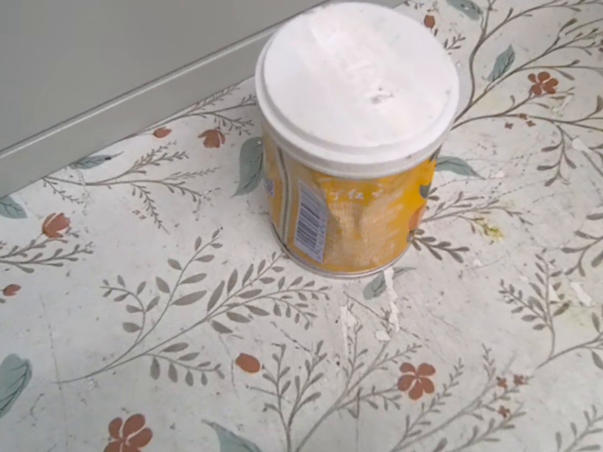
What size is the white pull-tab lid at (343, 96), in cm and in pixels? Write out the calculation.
Real size ≈ 6.4 cm
Endpoints: (271, 128), (445, 51)
Size in the image = sqrt((445 - 271)^2 + (128 - 51)^2) = 190 px
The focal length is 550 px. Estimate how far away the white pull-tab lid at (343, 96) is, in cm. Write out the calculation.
Distance = focal length * real size / size in the image = 550 * 6.4 / 190 = 18.5 cm
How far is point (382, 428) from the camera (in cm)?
19.4
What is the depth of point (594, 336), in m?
0.211
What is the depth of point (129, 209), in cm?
23.9
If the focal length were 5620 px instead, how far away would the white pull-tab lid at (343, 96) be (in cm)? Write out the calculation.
Distance = focal length * real size / size in the image = 5620 * 6.4 / 190 = 189.3 cm
